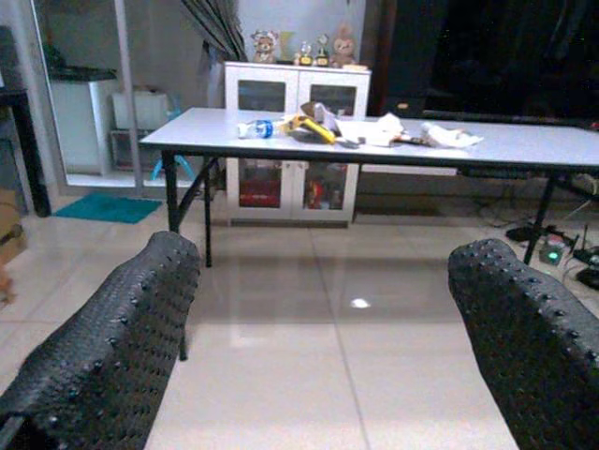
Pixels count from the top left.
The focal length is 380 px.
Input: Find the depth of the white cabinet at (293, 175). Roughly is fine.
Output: around 201 cm
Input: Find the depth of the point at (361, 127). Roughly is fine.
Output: around 107 cm
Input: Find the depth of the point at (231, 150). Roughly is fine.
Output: around 93 cm
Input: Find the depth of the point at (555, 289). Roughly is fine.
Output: around 7 cm
